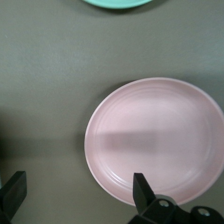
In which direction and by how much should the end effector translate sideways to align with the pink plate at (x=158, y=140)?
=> Right: 113 millimetres
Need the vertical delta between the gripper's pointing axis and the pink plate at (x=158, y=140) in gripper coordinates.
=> Up: 11 millimetres
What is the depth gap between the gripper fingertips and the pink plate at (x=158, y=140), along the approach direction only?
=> Approx. 118 millimetres
